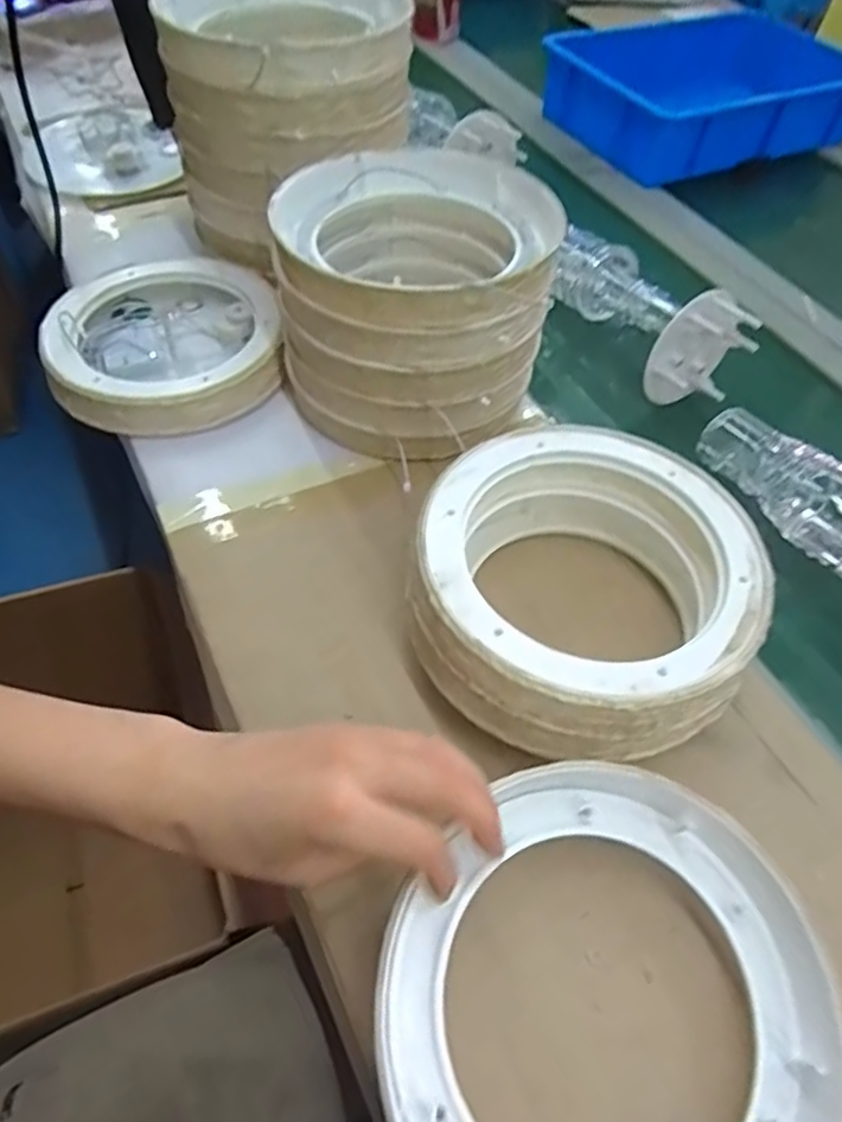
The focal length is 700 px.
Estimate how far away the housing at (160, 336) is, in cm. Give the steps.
Endpoints: (38, 347), (280, 347)
Actual size ≈ 21.8 cm
Size in pixels = 280 − 38 = 242 px
Depth = focal length × actual size / size in pixels = 700 × 21.8 / 242 = 63.1 cm
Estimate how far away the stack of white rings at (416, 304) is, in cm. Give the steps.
Endpoints: (416, 148), (416, 459)
Actual size ≈ 25.5 cm
Size in pixels = 459 − 148 = 311 px
Depth = focal length × actual size / size in pixels = 700 × 25.5 / 311 = 57.4 cm
